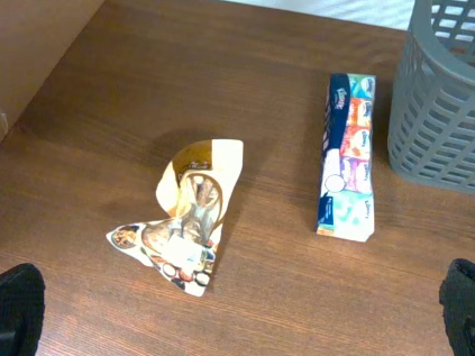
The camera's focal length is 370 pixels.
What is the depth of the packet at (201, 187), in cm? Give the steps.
Actual size: about 20.1 cm
Endpoints: (152, 267), (232, 140)
Size in the image = sqrt((232 - 152)^2 + (267 - 140)^2) = 150 px
Distance from the camera = focal length * actual size / size in the image = 370 * 20.1 / 150 = 49.6 cm
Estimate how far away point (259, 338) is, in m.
0.459
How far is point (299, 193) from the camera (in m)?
0.556
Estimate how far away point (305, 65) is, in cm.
68.7
